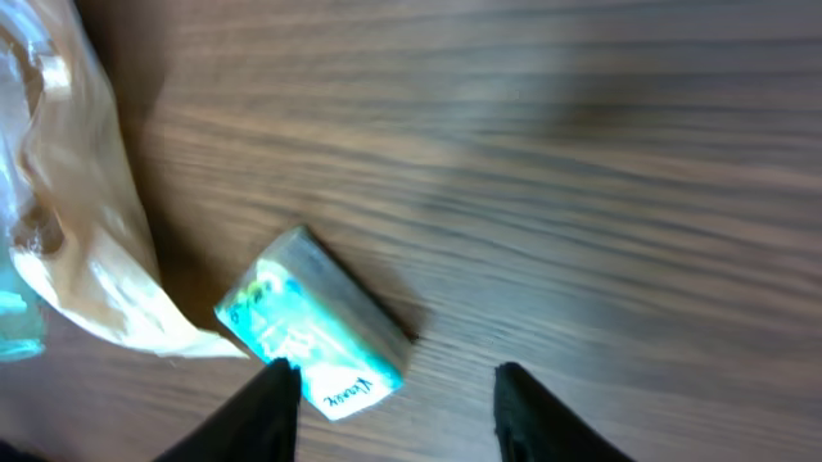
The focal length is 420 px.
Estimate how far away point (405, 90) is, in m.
0.139
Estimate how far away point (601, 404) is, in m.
0.165
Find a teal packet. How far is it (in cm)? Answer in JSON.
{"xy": [296, 308], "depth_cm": 15.6}
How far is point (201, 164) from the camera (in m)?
0.182
